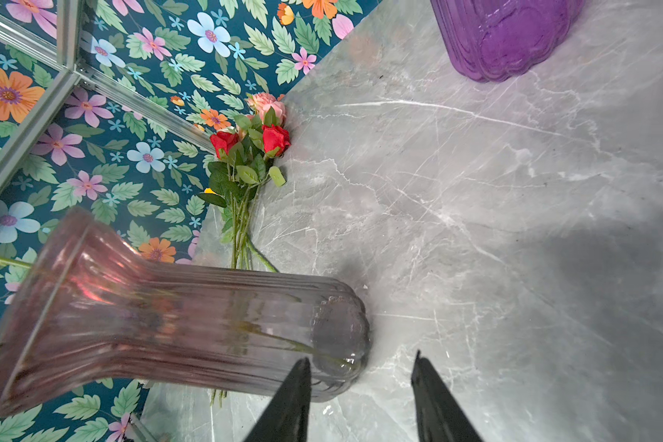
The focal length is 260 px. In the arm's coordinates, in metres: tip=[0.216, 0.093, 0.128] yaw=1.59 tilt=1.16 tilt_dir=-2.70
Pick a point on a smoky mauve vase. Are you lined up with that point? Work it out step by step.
Smoky mauve vase: at (107, 313)
Spot straight below the gripper: (479, 381)
Error right in the image ≈ -0.101 m
Error up in the image ≈ 0.023 m
Image right, in the arm's axes = (cos(yaw), sin(yaw)) = (cos(1.59), sin(1.59)) = (-0.019, 1.000)
Image up, in the arm's axes = (-sin(yaw), cos(yaw)) = (-1.000, -0.019)
Move = error right × image right + error up × image up = -0.101 × (-0.019, 1.000) + 0.023 × (-1.000, -0.019) = (-0.021, -0.101) m
New position = tip + move = (0.216, 0.093) + (-0.021, -0.101) = (0.195, -0.008) m
Distance to move = √((-0.021)² + (-0.101)²) = 0.103 m
Lined up (within 0.02 m)? 0.103 ≥ 0.02, so no
